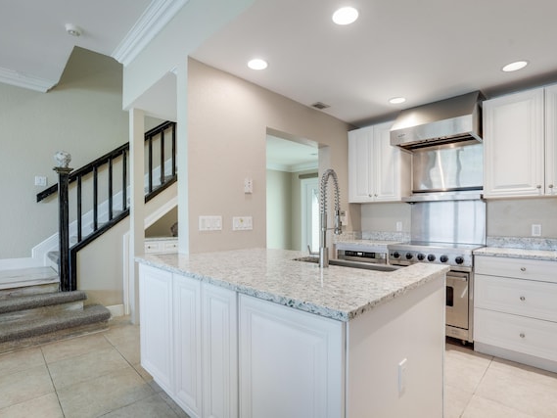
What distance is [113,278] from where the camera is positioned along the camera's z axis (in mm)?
3556

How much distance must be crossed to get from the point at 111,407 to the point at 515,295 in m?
3.13

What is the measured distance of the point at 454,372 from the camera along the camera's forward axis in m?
2.35

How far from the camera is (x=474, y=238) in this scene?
125 inches

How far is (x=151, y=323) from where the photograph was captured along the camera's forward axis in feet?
6.65

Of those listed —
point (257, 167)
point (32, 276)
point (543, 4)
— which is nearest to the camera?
point (543, 4)

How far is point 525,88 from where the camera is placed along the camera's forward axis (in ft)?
9.39

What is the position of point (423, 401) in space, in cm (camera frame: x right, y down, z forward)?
(68, 91, 141)

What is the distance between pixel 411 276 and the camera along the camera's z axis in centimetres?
138

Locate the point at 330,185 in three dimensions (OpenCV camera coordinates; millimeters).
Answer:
(644, -290, 3703)

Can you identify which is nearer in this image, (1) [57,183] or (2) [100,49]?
(2) [100,49]

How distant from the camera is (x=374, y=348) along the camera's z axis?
1077mm

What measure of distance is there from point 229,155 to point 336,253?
1916 mm

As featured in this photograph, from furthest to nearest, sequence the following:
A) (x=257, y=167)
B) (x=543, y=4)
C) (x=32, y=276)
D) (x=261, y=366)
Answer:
(x=32, y=276) → (x=257, y=167) → (x=543, y=4) → (x=261, y=366)

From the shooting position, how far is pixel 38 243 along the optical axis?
3.84 metres

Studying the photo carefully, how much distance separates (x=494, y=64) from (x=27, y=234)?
5.30 m

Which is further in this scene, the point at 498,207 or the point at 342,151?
the point at 342,151

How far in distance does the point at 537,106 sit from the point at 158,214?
415cm

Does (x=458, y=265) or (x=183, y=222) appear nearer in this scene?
(x=183, y=222)

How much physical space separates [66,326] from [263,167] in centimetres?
254

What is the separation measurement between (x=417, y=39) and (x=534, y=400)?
252 centimetres

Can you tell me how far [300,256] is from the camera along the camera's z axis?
206cm

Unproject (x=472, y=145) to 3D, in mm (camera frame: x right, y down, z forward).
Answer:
(2054, -674, 3177)
